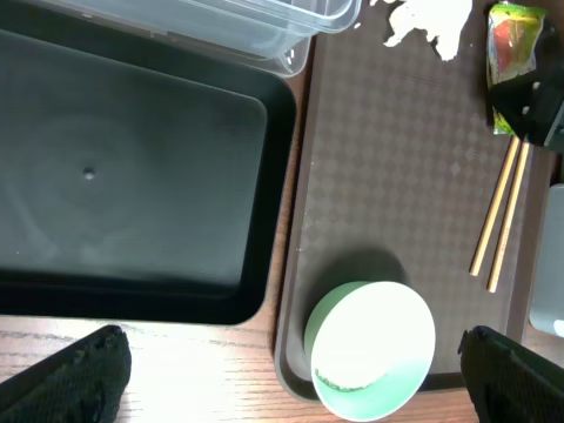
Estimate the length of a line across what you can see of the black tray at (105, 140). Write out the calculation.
Actual span ≈ 19.3 cm
Edge pixels: (94, 318), (106, 28)
Span in pixels = √((106 - 94)² + (318 - 28)²) = 290 px
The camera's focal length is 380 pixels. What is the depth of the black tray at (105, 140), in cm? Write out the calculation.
Depth = focal length · actual span / span in pixels = 380 · 19.3 / 290 = 25.3 cm
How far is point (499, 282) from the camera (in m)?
0.424
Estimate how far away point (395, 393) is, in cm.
34.7
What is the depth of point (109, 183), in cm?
27.6
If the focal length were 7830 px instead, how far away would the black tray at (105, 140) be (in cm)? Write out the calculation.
Depth = focal length · actual span / span in pixels = 7830 · 19.3 / 290 = 521.1 cm
